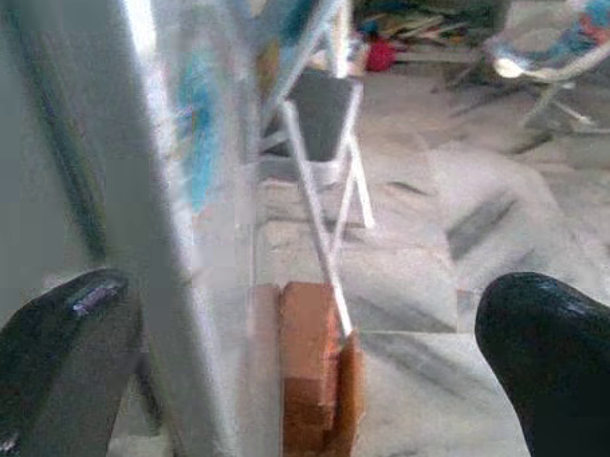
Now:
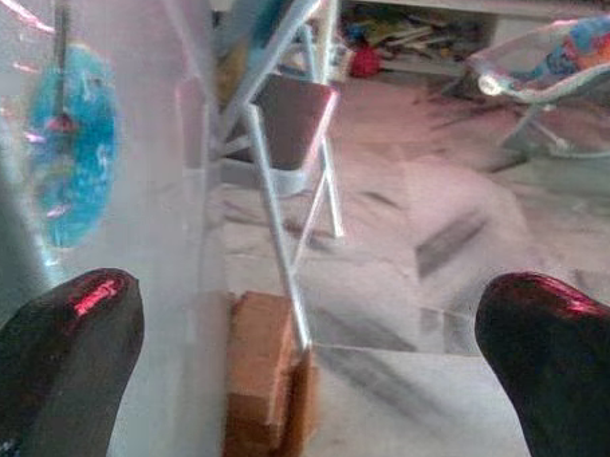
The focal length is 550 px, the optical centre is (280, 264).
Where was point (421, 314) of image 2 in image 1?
[457, 296]
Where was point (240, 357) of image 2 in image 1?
[289, 344]
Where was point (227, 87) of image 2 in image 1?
[262, 86]
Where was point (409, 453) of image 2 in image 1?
[458, 429]
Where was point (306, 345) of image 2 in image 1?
[349, 331]
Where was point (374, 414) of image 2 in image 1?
[421, 394]
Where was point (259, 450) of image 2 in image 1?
[314, 432]
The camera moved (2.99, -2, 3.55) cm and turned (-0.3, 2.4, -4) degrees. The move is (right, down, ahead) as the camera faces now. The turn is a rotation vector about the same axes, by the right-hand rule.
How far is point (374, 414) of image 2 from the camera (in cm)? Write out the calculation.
In image 1: (421, 394)
Lens distortion: small
With the camera's turn undone = (421, 394) rotated by (0.3, -2.4, 4) degrees = (387, 398)
Shift in y = 398 - 414 = -16 px
Pixels from centre = 398 - 264 = 134 px
Depth = (focal length * move down - pixels from centre * move ahead) / shift = (550 * (-2) - 134 * 3.55) / (-16) = (-1100 - 475.7) / (-16) = -1575.7 / (-16) = 98.5 cm
